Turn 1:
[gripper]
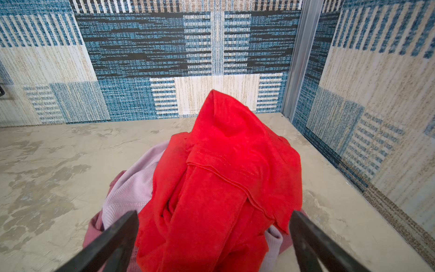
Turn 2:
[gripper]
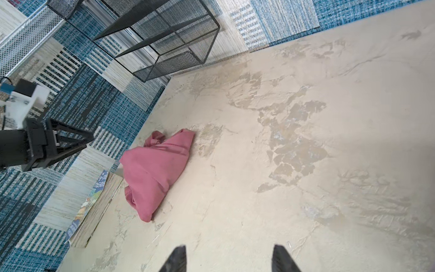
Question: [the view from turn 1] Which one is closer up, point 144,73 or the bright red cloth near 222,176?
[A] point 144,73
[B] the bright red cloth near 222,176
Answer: B

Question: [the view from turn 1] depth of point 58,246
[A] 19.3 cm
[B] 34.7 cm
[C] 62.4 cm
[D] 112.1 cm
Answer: A

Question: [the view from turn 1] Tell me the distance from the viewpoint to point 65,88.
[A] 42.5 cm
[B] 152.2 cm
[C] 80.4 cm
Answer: A

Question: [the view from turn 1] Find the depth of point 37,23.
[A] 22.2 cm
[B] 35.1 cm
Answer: B

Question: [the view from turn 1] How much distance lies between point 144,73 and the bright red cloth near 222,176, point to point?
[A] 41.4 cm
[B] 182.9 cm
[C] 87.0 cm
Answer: A

